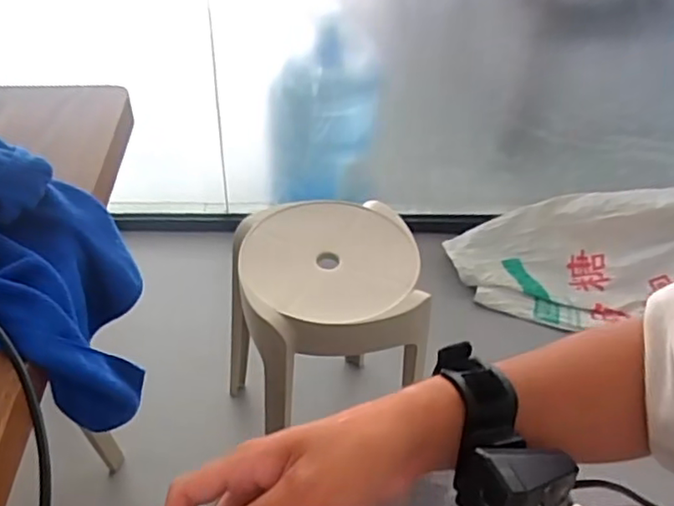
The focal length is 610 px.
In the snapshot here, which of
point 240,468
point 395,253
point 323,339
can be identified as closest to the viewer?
point 240,468

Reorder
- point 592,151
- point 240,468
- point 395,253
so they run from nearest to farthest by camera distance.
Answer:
point 240,468, point 395,253, point 592,151

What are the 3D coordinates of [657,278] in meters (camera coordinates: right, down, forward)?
(0.691, 0.067, 1.466)

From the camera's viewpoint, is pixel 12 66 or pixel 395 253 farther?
pixel 12 66

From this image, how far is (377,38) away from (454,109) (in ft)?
0.758

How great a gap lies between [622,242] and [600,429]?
1.192 meters

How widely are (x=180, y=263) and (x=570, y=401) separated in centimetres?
125.5

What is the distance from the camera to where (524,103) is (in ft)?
4.717

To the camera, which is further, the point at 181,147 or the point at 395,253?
the point at 181,147

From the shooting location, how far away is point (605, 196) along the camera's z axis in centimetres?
146.6

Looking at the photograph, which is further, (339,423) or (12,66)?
(12,66)

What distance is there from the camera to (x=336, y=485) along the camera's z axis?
0.966ft

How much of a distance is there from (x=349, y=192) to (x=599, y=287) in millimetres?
609

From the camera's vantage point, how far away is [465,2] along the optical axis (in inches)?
49.49

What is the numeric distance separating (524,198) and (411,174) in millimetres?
292

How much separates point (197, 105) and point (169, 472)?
0.838 meters

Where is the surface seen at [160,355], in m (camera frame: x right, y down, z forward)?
(-0.411, 0.238, 1.348)

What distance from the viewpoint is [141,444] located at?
105.4 centimetres

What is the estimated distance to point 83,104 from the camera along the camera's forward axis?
2.108ft

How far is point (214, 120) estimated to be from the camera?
1496 mm

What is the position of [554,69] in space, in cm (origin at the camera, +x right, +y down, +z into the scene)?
(43.5, -36.8, 139.6)

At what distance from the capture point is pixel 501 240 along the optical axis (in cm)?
151.7

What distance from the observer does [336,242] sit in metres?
0.893
